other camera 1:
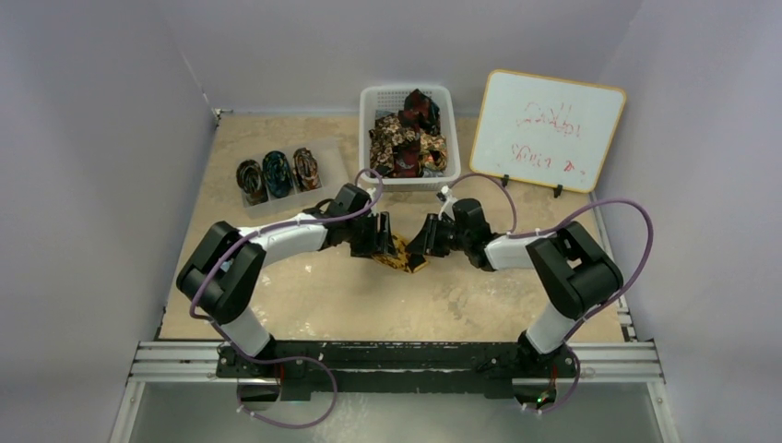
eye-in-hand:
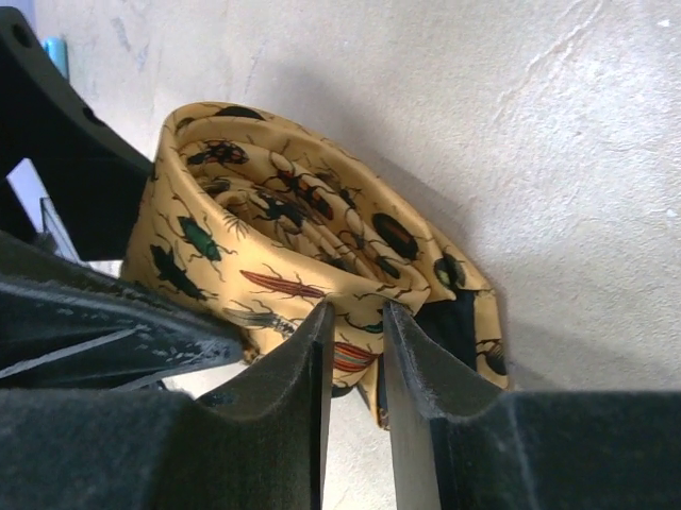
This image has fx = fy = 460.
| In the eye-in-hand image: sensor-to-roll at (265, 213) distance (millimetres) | 153 |
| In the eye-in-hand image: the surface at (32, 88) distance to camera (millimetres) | 165 |
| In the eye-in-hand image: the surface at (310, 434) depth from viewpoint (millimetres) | 91 |
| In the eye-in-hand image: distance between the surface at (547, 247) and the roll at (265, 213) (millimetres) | 87 |
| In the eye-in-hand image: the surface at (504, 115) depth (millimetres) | 126 |
